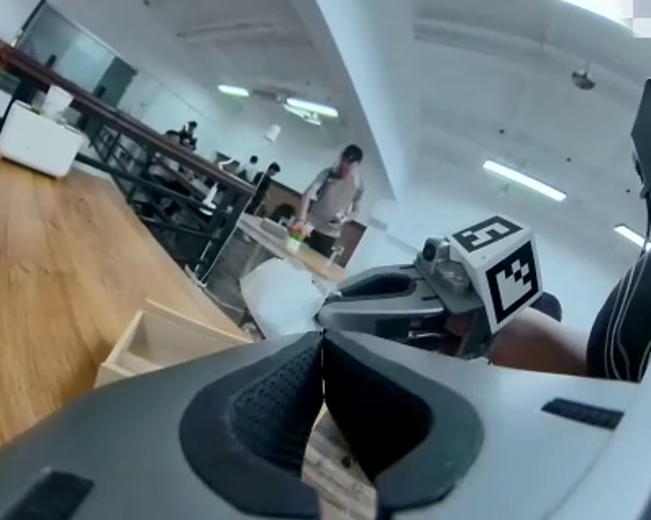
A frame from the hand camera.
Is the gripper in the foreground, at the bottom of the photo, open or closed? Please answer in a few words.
Closed, with its tips touching
Estimate depth: the spot at (279,287).
0.7 feet
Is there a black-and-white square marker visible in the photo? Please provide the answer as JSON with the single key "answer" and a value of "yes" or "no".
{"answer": "yes"}
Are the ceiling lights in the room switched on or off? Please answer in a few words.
Switched on
what depth is the open box at (161,340) at
0.9 feet
How far is the open box at (161,340) to the spot at (279,287)?
0.6 feet
